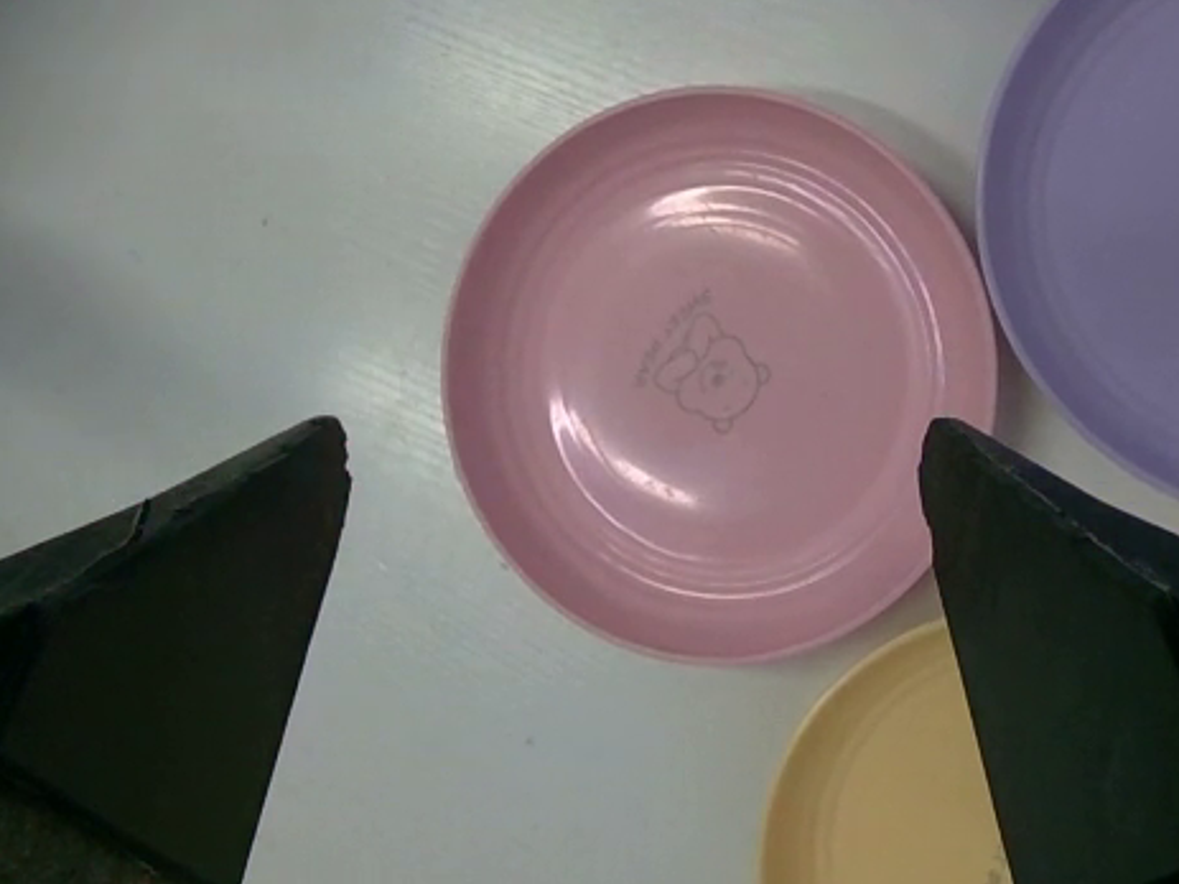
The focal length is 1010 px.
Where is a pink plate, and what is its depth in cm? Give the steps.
Pixel: (709, 370)
Edges: (603, 632), (826, 112)
Size in the image = √((826 − 603)² + (632 − 112)²) = 566 px
True size ≈ 20.0 cm
Depth = focal length × true size ÷ size in the image = 1010 × 20.0 ÷ 566 = 35.7 cm
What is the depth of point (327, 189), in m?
0.425
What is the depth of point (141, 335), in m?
0.456
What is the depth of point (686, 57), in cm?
37.3
